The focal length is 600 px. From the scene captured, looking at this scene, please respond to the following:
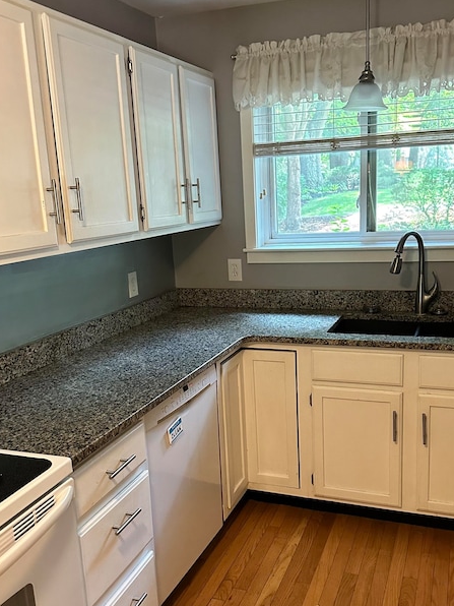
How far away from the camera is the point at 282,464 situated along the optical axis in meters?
2.76

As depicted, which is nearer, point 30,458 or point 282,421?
point 30,458

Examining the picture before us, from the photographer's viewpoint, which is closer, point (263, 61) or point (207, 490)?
point (207, 490)

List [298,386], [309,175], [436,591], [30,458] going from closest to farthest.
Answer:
[30,458]
[436,591]
[298,386]
[309,175]

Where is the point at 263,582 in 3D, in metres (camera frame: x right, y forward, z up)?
(0.14, 2.33, -1.10)

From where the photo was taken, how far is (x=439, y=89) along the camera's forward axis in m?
2.76

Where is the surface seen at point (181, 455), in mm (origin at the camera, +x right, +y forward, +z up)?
(-165, 2166, -551)

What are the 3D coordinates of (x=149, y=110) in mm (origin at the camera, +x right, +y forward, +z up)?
(-317, 2541, 792)

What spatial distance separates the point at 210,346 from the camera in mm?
2515

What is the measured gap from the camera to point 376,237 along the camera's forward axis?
304 cm

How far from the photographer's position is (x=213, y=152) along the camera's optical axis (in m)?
3.13

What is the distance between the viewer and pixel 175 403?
2.09 m

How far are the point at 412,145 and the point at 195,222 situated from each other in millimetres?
1104

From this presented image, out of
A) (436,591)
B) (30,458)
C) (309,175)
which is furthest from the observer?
(309,175)

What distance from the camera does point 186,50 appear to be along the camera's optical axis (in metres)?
3.16

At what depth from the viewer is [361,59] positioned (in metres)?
2.84

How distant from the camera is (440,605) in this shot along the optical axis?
212 centimetres

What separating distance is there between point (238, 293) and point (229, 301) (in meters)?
0.07

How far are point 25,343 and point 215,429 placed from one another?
0.82 meters

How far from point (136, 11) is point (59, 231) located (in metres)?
1.51

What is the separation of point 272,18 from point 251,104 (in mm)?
405

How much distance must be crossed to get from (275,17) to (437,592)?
8.70 ft

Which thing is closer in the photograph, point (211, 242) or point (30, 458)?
point (30, 458)
